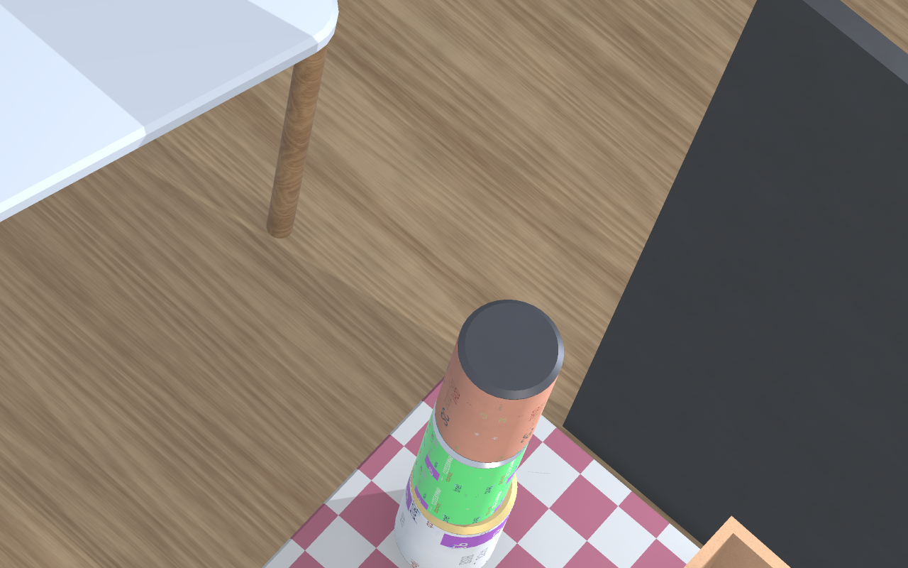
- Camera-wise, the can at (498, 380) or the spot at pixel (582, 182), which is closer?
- The can at (498, 380)
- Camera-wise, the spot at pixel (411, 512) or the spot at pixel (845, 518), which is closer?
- The spot at pixel (411, 512)
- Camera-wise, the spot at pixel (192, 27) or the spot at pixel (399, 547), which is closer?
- The spot at pixel (399, 547)
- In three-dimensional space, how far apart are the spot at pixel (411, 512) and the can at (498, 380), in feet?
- About 0.9 feet
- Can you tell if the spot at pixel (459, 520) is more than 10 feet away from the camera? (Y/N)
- N
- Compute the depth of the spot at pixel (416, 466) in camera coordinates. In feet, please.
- About 6.7 feet
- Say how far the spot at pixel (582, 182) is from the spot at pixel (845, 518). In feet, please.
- About 1.9 feet
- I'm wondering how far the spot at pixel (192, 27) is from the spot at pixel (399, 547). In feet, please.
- About 2.4 feet
